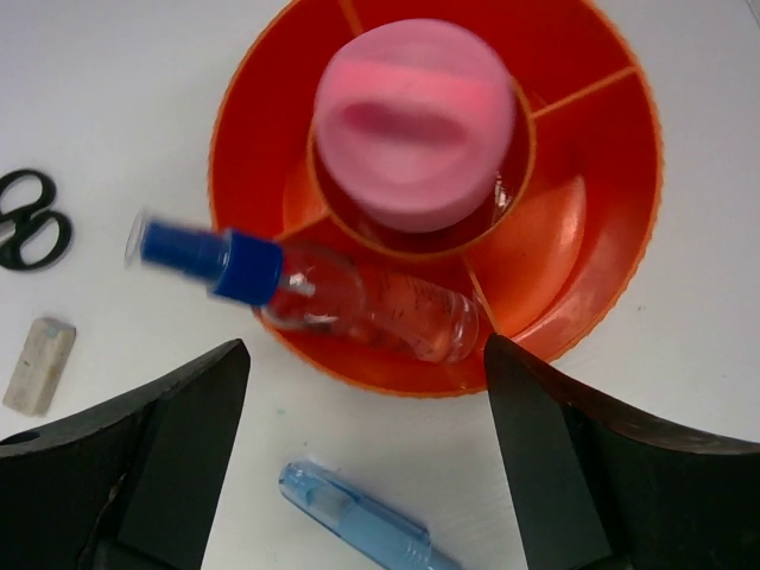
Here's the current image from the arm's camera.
### Does the yellow eraser lie left or right of the jaws?
left

### How far ahead along the tool axis is the orange bowl at column 552, row 266 from the TCP, in centimetres?
about 6.7 centimetres

### how much to nudge the hand left or right for the orange bowl at column 552, row 266
Measure in centimetres.
right by 8.5 centimetres

### how far forward along the tool axis is the yellow eraser relative to the finger tips
Measure in centimetres.
about 6.7 centimetres

